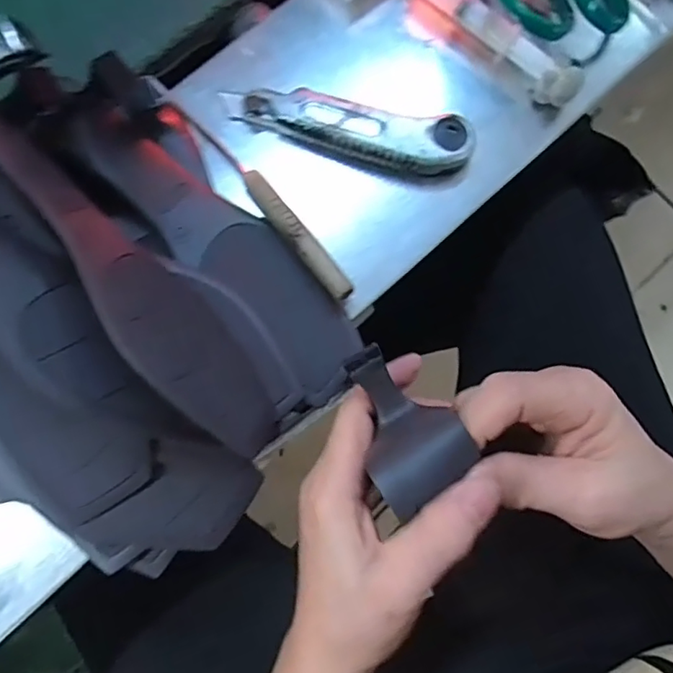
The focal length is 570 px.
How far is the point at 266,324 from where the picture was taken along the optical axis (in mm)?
339

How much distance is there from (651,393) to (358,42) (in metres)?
0.351

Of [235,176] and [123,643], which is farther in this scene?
[123,643]

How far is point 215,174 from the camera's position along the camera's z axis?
0.375 m

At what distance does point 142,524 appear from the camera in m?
0.312

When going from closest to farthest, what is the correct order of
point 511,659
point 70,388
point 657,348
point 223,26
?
point 70,388, point 511,659, point 223,26, point 657,348

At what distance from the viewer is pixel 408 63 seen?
0.404m

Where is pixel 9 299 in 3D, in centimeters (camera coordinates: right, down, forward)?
(-14.8, -1.7, 26.6)

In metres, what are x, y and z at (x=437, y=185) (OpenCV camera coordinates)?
(0.068, -0.101, 0.377)

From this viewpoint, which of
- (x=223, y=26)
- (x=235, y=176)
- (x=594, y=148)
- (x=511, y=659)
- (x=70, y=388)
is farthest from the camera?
(x=594, y=148)

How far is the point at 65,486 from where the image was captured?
0.301 metres

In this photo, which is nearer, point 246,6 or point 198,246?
point 198,246

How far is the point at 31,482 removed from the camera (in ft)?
0.989

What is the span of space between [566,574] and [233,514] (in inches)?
7.84

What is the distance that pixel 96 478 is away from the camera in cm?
30.3

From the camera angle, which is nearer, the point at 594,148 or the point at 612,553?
the point at 612,553

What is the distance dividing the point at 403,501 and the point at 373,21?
33.8cm

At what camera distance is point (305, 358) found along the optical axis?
1.122 feet

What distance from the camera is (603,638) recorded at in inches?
12.32

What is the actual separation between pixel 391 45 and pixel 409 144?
0.100 meters

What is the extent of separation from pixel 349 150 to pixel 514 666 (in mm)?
316

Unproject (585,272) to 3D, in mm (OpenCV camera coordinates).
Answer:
(208, -53, 463)

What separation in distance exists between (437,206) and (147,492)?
0.245 meters
